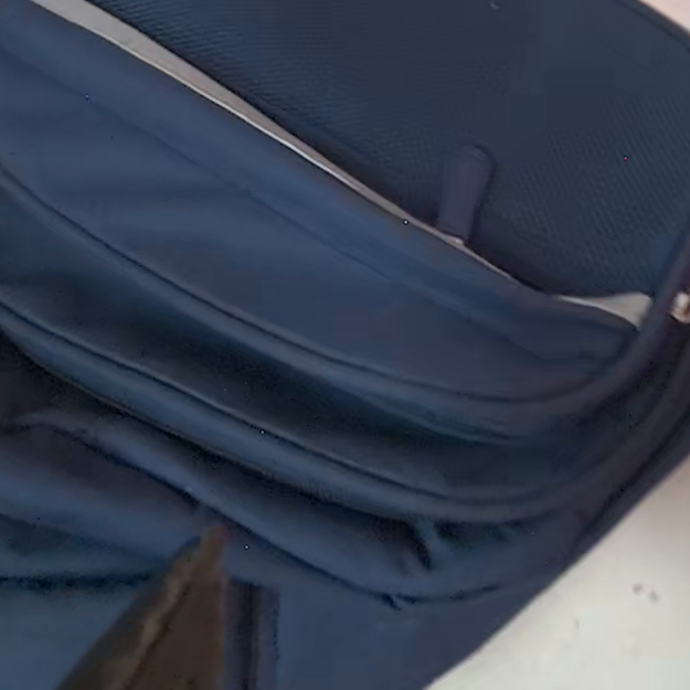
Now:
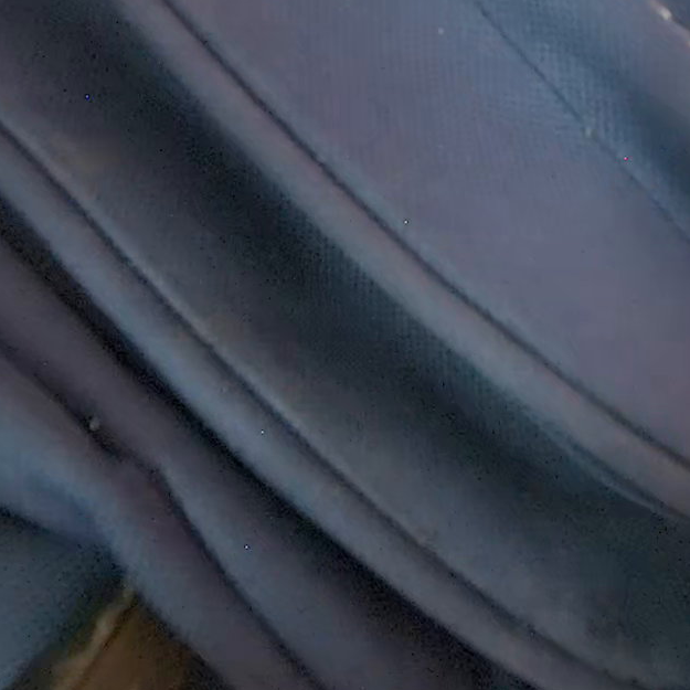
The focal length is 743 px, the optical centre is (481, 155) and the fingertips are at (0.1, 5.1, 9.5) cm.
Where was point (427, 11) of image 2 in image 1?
[303, 252]
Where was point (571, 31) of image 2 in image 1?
[368, 239]
